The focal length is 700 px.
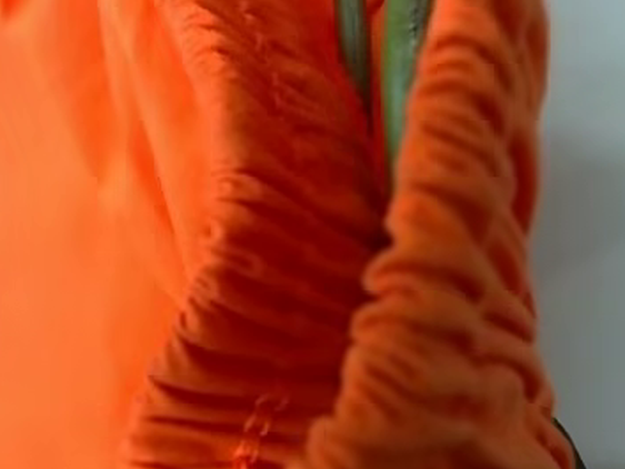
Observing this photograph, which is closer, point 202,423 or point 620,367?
point 202,423

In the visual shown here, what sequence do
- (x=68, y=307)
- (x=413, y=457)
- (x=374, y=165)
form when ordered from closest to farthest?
1. (x=413, y=457)
2. (x=374, y=165)
3. (x=68, y=307)

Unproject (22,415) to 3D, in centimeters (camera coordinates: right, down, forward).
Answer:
(-7.7, 4.8, 18.3)

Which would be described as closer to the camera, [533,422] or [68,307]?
[533,422]

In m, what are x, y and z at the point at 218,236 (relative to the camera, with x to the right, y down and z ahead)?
(-0.013, 0.000, 0.099)

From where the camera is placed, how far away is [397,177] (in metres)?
0.097

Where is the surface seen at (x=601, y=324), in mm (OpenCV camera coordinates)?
(80, 25, 191)

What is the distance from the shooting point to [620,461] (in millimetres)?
178

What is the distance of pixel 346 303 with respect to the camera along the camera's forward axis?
9.9cm

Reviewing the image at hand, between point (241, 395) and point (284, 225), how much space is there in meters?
0.025

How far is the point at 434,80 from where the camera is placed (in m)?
0.098

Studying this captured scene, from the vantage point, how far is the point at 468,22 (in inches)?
3.92

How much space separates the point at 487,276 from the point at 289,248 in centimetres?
2.8

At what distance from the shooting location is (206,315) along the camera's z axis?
0.097 metres

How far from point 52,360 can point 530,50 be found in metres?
0.140

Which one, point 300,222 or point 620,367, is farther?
point 620,367

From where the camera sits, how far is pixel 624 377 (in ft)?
0.608

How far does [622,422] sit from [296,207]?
0.127 metres

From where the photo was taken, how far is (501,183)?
95 mm

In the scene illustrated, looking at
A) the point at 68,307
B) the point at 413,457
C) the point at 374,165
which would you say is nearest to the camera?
the point at 413,457

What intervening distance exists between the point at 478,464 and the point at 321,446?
0.064ft

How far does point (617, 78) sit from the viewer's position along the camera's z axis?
21.4 cm
